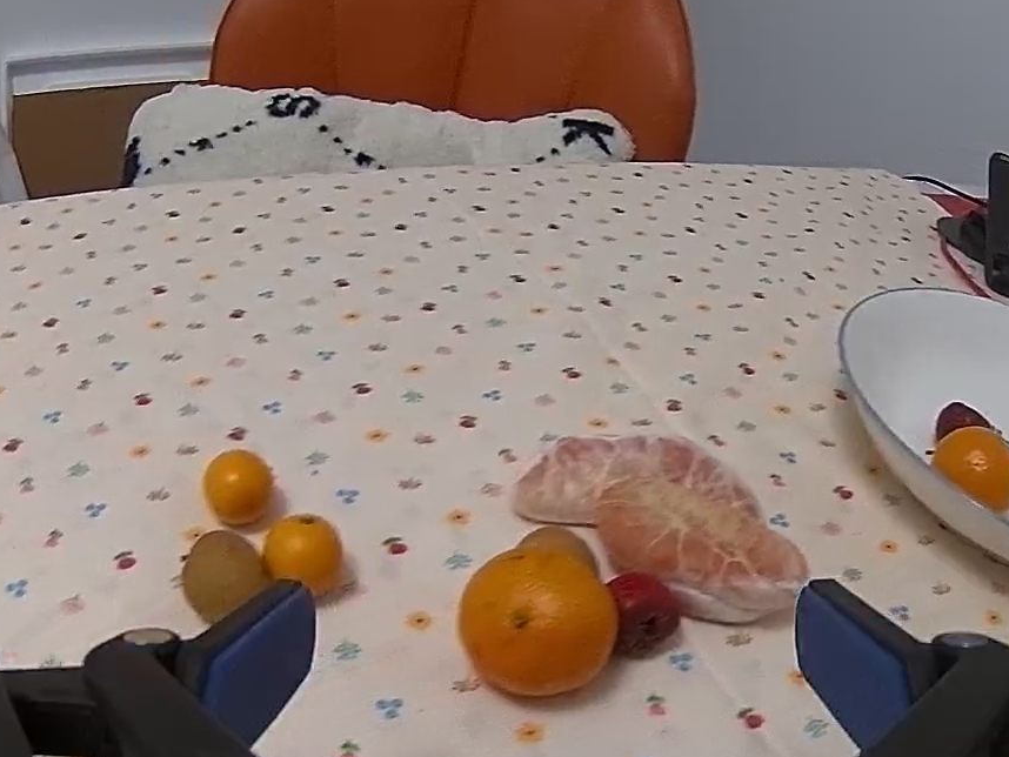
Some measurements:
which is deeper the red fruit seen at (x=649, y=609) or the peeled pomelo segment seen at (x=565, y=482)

the peeled pomelo segment

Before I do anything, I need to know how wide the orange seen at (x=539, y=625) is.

4.3 centimeters

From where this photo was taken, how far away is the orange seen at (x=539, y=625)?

22.4 centimeters

